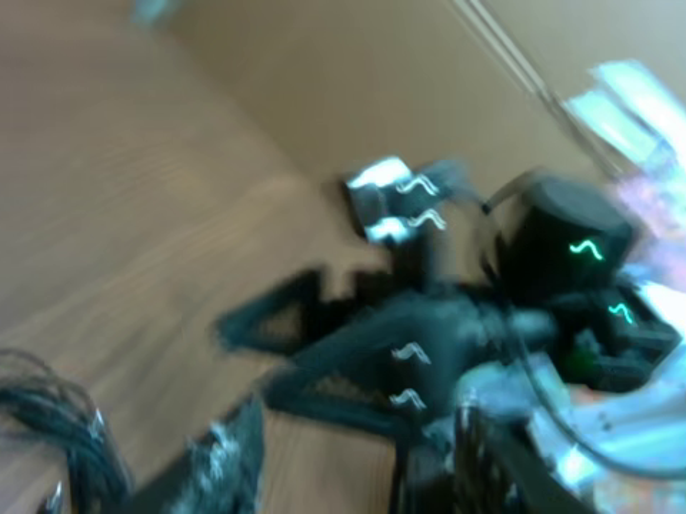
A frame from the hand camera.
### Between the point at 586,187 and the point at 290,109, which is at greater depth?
point at 290,109

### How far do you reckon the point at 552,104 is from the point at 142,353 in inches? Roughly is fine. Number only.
31

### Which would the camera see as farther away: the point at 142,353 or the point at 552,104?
point at 552,104

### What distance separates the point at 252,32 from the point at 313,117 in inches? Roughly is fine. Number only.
7

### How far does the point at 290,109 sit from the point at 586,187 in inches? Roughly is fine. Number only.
29

